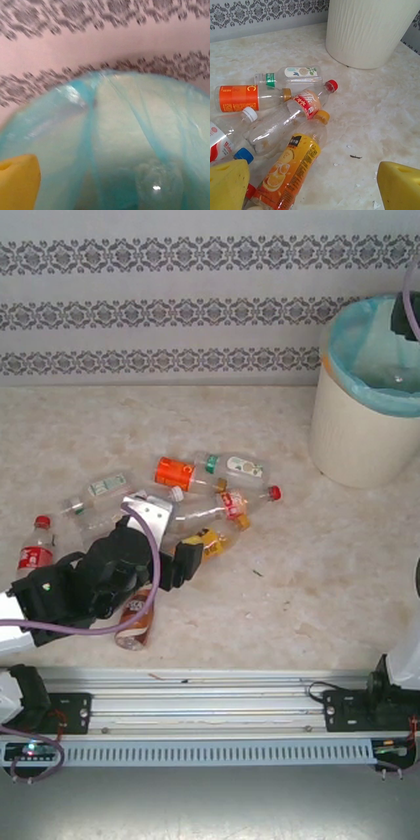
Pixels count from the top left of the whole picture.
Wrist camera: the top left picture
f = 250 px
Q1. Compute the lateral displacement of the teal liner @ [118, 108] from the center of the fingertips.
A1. 1.5 centimeters left.

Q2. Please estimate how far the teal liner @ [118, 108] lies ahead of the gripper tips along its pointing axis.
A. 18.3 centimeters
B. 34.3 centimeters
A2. A

